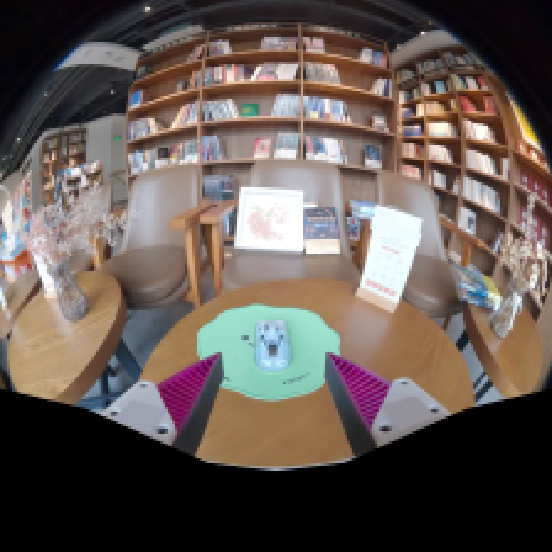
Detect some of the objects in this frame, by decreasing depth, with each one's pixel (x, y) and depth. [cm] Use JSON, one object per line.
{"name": "green book", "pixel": [247, 109], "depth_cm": 153.8}
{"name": "brown leather chair", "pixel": [321, 183], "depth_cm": 96.4}
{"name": "white framed picture", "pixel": [267, 218], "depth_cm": 94.7}
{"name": "brown leather chair", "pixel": [154, 264], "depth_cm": 81.7}
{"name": "brown leather chair", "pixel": [430, 289], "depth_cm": 68.9}
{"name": "white desk calendar", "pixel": [395, 237], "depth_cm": 39.1}
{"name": "green mouse pad", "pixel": [230, 333], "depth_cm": 38.1}
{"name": "round wooden side table", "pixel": [306, 430], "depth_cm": 22.7}
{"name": "white desk calendar", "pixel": [405, 410], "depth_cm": 6.9}
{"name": "white desk calendar", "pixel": [141, 410], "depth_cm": 6.9}

